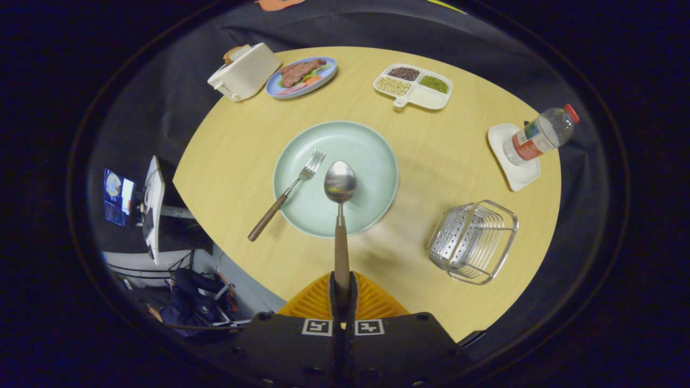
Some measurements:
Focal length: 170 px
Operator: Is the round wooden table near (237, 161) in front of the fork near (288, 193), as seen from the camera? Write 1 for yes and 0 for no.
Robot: 0
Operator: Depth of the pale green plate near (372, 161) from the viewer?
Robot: Roughly 273 millimetres
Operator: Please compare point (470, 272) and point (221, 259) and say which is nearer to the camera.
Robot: Point (470, 272)
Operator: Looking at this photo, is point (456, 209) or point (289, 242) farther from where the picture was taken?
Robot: Point (289, 242)
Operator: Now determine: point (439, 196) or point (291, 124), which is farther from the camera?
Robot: Point (291, 124)
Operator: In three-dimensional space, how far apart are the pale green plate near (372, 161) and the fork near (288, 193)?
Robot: Roughly 146 millimetres
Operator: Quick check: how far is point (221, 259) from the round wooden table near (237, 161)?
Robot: Roughly 1540 millimetres
